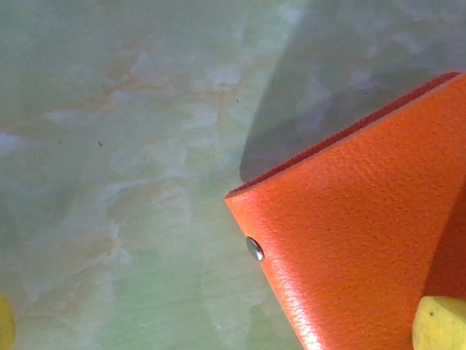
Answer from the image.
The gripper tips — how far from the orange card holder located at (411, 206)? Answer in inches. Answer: 1.9
